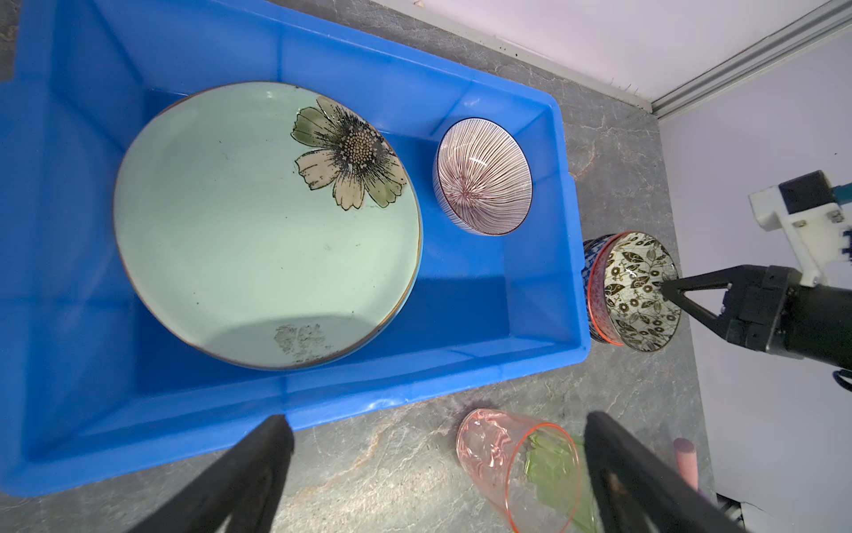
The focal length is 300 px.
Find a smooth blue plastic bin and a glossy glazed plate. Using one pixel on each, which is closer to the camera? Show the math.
Smooth blue plastic bin: at (116, 402), depth ~ 18.5 cm
Glossy glazed plate: at (267, 209), depth ~ 22.8 cm
Depths: 18.5 < 22.8
Closer to the camera: smooth blue plastic bin
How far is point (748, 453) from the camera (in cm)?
50.2
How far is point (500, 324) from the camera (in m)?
0.349
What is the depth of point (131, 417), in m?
0.170
